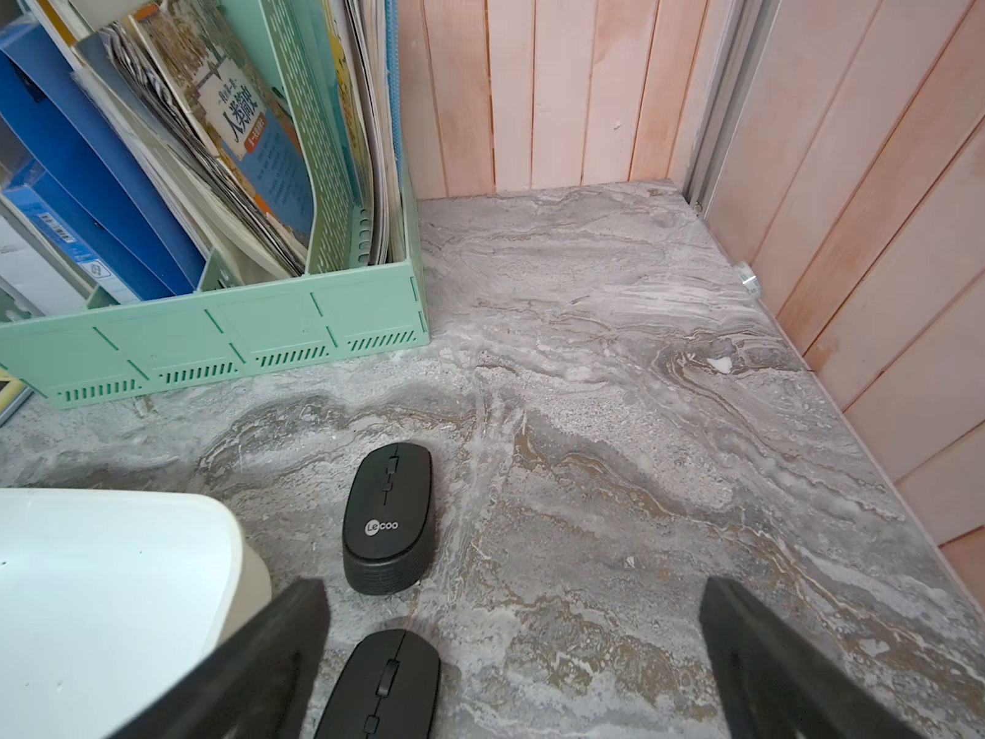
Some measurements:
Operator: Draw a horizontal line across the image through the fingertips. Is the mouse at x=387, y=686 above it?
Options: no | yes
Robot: no
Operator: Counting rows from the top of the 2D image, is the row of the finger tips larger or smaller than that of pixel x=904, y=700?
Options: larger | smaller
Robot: smaller
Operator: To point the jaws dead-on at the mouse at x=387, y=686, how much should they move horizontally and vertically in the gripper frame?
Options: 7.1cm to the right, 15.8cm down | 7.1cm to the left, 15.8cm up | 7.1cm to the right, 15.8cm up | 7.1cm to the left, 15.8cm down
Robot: 7.1cm to the left, 15.8cm down
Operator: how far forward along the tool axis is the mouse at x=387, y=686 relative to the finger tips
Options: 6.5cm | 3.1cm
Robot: 6.5cm
